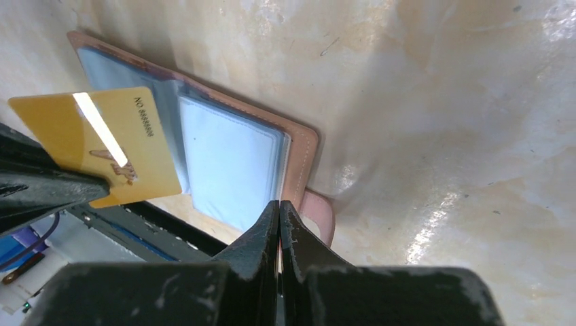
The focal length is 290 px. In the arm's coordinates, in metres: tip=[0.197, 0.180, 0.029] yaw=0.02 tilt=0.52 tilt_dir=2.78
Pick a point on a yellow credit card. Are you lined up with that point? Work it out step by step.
Yellow credit card: pixel (96, 128)
Going straight down, the gripper lands at: (294, 187)
Gap right in the image ≈ -0.086 m
Gap up in the image ≈ 0.035 m
Image right, in the arm's axes = (cos(yaw), sin(yaw)) = (cos(0.02), sin(0.02)) = (1.000, 0.020)
Image up, in the arm's axes = (-sin(yaw), cos(yaw)) = (-0.020, 1.000)
Move = gap right × image right + gap up × image up = -0.086 × (1.000, 0.020) + 0.035 × (-0.020, 1.000) = (-0.087, 0.033) m
Goal = tip + move = (0.197, 0.180) + (-0.087, 0.033) = (0.110, 0.213) m
Distance to move = √((-0.087)² + 0.033²) = 0.093 m
Lined up (within 0.02 m)? 0.093 ≥ 0.02, so no
